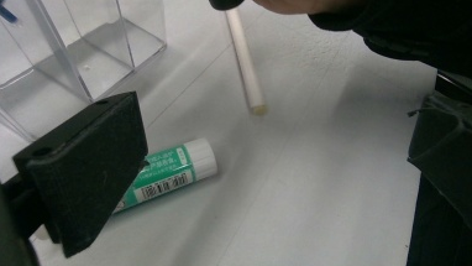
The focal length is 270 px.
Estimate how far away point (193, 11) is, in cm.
26.9
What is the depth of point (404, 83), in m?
0.28
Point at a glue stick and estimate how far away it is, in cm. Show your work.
Location: (182, 165)
Endpoints: (153, 155), (167, 192)
Size in the image = sqrt((167 - 153)^2 + (192 - 155)^2) = 40 px
Actual size: about 2.3 cm
Distance = focal length * actual size / size in the image = 270 * 2.3 / 40 = 15.5 cm
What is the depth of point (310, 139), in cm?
21.6
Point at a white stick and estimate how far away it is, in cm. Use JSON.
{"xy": [251, 83], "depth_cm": 22.1}
